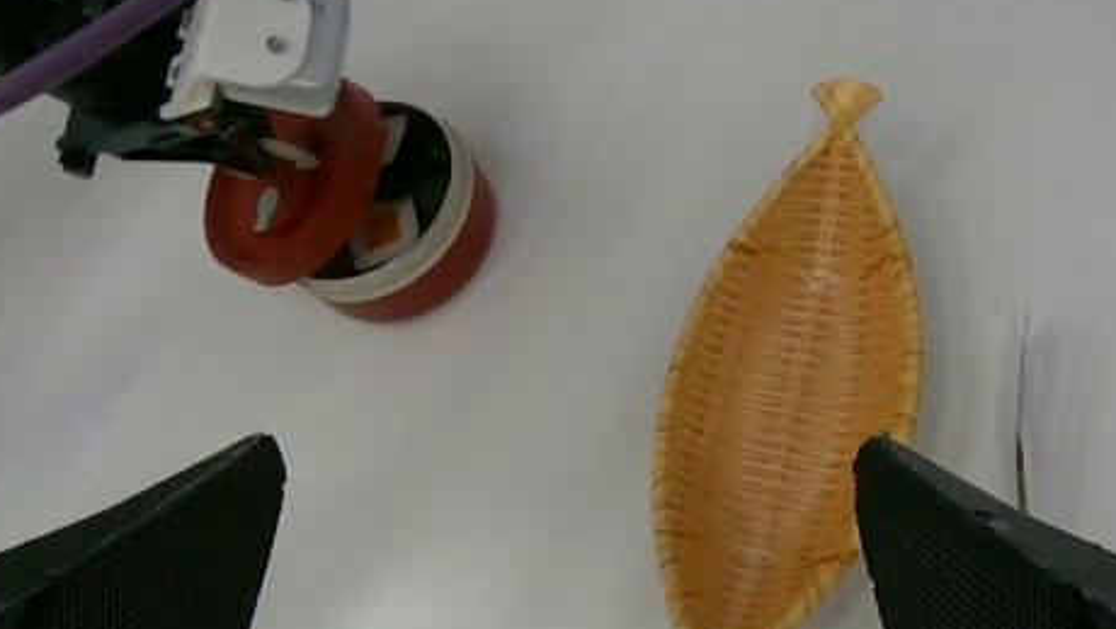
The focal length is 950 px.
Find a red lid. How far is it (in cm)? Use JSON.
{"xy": [314, 207], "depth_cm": 46.0}
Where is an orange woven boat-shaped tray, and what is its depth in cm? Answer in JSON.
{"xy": [794, 365], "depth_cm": 43.7}
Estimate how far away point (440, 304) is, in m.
0.52
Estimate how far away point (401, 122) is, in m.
0.51
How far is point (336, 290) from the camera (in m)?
0.48
